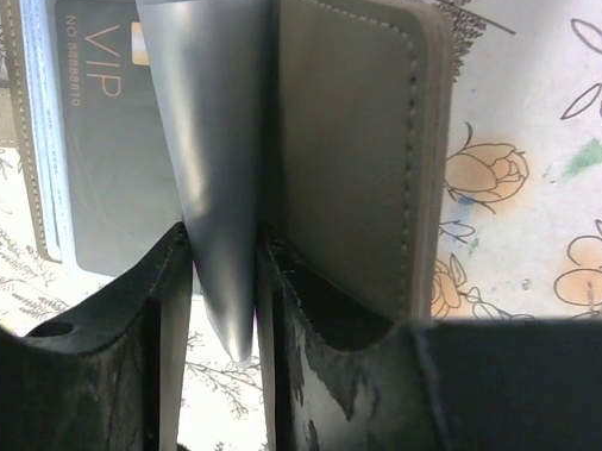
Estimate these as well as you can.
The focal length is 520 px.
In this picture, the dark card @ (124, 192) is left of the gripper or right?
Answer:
left
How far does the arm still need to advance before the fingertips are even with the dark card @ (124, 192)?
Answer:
0.4 inches
